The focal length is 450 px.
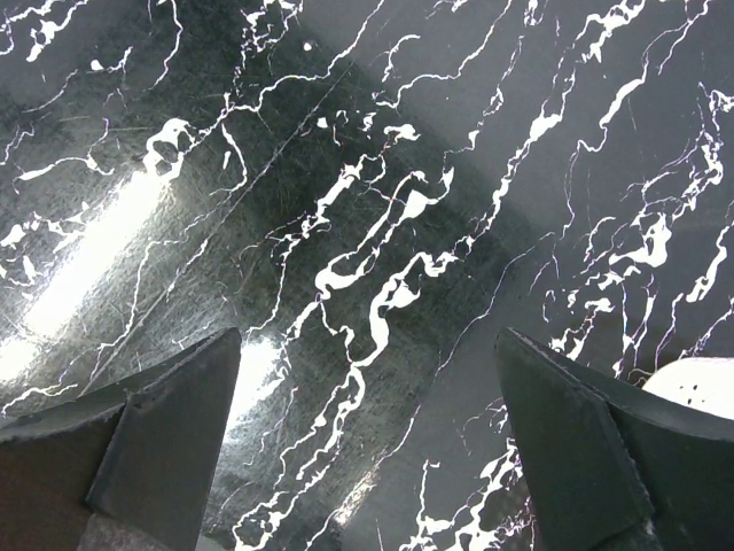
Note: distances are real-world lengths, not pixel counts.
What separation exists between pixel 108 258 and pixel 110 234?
15mm

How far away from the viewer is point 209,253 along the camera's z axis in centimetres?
27.9

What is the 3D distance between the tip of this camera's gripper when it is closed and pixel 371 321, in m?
0.150

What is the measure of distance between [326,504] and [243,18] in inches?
12.48

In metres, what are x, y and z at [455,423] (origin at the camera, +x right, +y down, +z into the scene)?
(0.059, 0.099, 0.311)

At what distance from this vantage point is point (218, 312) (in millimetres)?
281

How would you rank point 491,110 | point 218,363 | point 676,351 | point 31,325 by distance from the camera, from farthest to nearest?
point 676,351, point 491,110, point 31,325, point 218,363

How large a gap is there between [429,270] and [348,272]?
5.5cm

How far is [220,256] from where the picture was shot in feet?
0.920

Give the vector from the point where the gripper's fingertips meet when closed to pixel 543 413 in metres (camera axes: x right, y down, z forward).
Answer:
(0.044, 0.013, -0.040)

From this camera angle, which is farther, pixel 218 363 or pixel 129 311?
pixel 129 311

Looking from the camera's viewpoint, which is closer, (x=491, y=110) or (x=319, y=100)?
(x=319, y=100)

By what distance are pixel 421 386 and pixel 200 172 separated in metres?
0.199

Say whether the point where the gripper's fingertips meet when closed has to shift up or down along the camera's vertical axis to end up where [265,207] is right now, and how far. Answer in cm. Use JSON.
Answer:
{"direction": "up", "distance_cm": 6.6}

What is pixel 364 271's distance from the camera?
0.973 ft

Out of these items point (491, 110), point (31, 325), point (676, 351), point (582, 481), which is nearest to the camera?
point (582, 481)

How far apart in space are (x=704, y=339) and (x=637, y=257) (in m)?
0.089

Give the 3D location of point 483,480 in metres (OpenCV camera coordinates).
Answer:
(0.079, 0.142, 0.317)

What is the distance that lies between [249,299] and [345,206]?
0.281ft

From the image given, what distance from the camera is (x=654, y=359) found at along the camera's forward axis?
1.109ft

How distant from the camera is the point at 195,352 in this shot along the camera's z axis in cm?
11.7

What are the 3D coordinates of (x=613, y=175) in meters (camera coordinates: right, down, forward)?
(0.177, -0.077, 0.327)

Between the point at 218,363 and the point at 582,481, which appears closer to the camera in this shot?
the point at 582,481

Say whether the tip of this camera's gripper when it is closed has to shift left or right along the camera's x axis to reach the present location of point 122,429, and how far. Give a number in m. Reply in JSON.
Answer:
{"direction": "left", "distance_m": 0.043}

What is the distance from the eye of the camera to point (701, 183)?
34.1 centimetres

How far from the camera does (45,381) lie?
0.869 ft

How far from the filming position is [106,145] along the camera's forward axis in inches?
10.49
